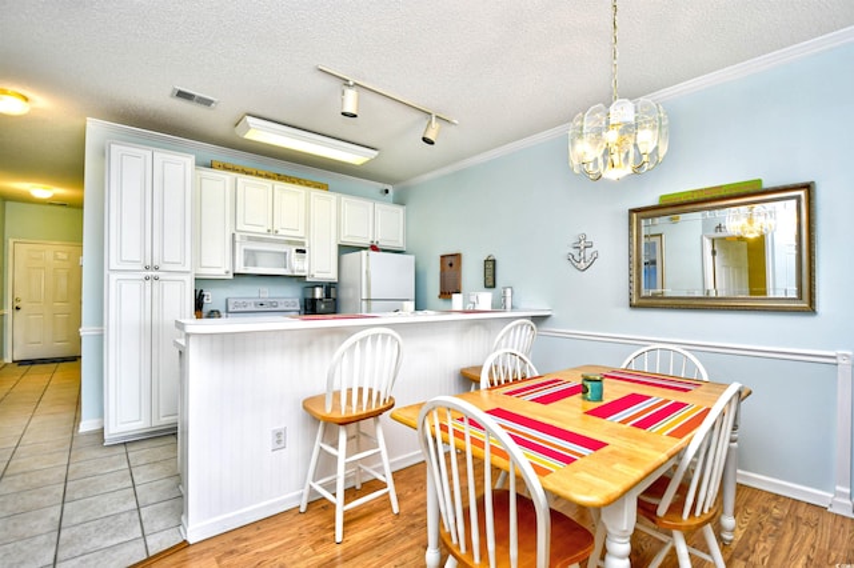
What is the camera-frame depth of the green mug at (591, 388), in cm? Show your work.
Edge pixels: (592, 374), (592, 402)
Real size parallel to the image plane ≈ 11.6 cm
Size in pixels = 402 - 374 = 28 px
Focal length ≈ 400 px
Distance = focal length * real size / size in pixels = 400 * 11.6 / 28 = 165.7 cm
